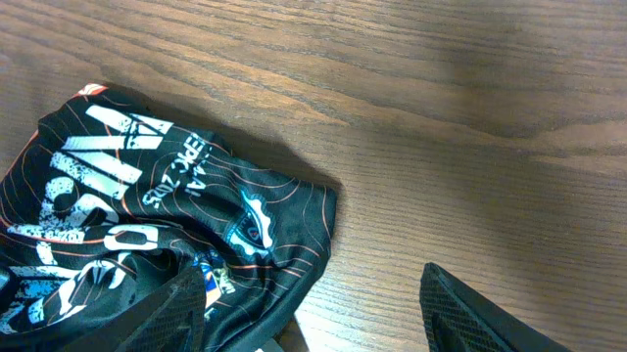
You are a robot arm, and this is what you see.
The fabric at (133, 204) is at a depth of 20.9 centimeters.
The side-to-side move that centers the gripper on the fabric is 11.8 centimeters left.
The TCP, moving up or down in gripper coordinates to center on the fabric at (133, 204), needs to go 3.4 centimeters down.
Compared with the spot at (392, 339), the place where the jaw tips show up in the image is higher.
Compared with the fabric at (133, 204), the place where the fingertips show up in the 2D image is lower.
